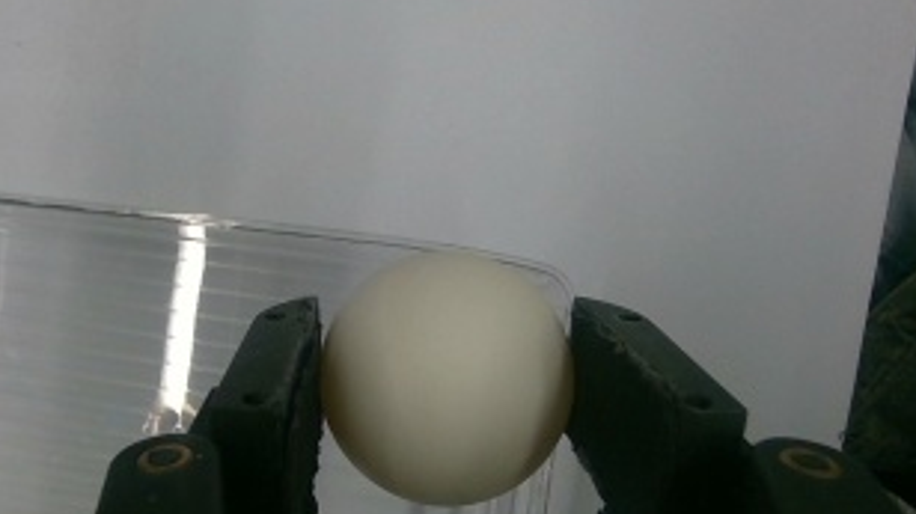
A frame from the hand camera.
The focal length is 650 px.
* **the white ball camera depth:** 3.1 inches.
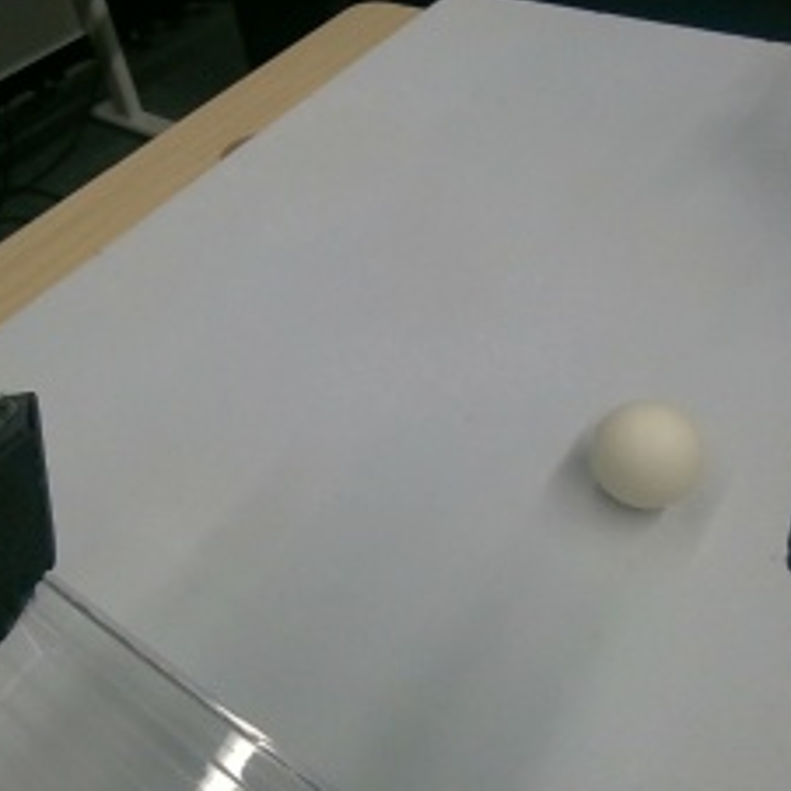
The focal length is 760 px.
* **the white ball camera depth:** 10.6 inches.
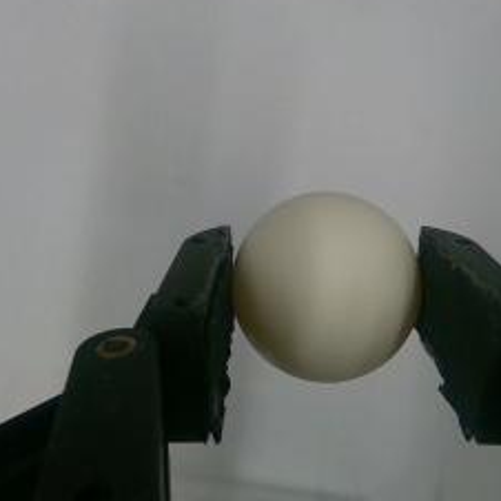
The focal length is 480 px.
* **the white ball camera depth:** 3.1 inches.
